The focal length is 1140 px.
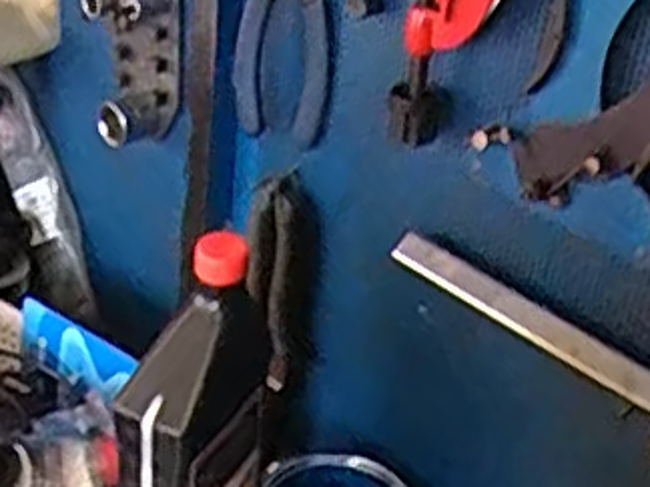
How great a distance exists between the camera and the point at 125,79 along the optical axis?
801 millimetres

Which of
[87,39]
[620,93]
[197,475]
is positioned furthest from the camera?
[87,39]

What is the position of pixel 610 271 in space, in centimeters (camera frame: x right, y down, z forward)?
(14.4, 1.4, 58.1)

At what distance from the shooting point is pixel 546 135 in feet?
1.862

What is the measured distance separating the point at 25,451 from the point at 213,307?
15.6 cm

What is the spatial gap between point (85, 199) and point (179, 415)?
0.325 meters

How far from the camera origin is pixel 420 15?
58.8 centimetres

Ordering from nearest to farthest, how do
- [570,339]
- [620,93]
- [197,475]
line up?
1. [620,93]
2. [570,339]
3. [197,475]

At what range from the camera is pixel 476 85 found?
599mm

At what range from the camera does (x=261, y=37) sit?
69.3cm

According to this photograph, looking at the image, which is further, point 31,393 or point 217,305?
point 31,393

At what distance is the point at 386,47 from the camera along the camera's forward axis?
2.099 feet

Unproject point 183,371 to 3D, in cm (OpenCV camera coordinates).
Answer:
(-7.9, 7.2, 63.7)

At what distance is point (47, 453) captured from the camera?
70.5cm

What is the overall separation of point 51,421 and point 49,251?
20.3 cm

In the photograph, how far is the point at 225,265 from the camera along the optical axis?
0.639m

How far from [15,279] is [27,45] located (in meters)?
0.479

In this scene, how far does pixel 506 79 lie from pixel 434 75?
1.62 inches

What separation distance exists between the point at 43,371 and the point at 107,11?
261mm

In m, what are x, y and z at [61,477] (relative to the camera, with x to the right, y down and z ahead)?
(-0.164, 0.146, 0.705)

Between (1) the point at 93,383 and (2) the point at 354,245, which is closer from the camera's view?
(2) the point at 354,245

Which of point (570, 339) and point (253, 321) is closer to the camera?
point (570, 339)

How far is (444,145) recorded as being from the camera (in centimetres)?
62.8
